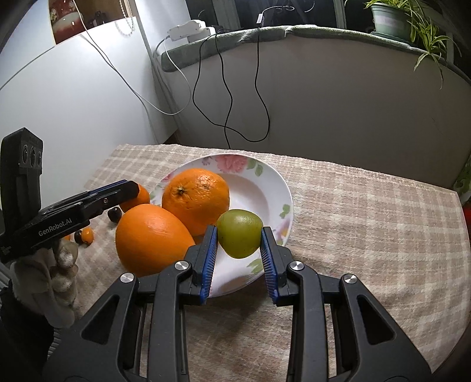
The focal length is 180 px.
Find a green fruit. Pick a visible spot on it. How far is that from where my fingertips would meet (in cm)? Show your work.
Where the fingertips would meet: pixel (238, 235), depth ≈ 12.9 cm
Green fruit: pixel (240, 233), depth ≈ 11.1 cm
Forward = object depth - fingertip depth = 11.1 - 12.9 = -1.8 cm
Right of the fingertips ≈ 0.1 cm
Down from the fingertips ≈ -0.7 cm
Total distance = √(forward² + right² + down²) = √((-1.8)² + 0.1² + (-0.7)²) = 1.9 cm
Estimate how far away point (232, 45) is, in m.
0.373
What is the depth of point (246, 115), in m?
0.532
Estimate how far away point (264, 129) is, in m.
0.554
